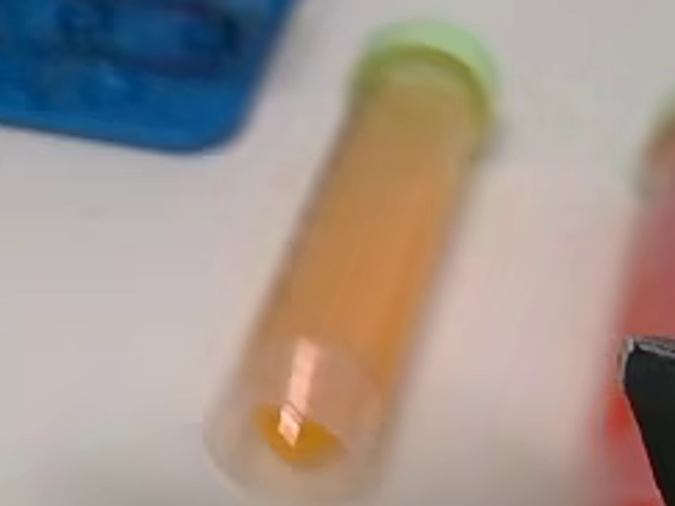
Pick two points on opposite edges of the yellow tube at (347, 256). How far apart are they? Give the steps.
True size ≈ 2.8 cm
Edges: (296, 240), (431, 284)
Size in the image = √((431 − 296)² + (284 − 240)²) = 142 px
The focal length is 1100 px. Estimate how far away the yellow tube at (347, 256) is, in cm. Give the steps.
Depth = focal length × true size / size in the image = 1100 × 2.8 / 142 = 21.7 cm
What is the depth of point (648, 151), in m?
0.264
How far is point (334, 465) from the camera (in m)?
0.199
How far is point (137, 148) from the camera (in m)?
0.266
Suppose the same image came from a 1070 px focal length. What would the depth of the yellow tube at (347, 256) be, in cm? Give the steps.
Depth = focal length × true size / size in the image = 1070 × 2.8 / 142 = 21.1 cm
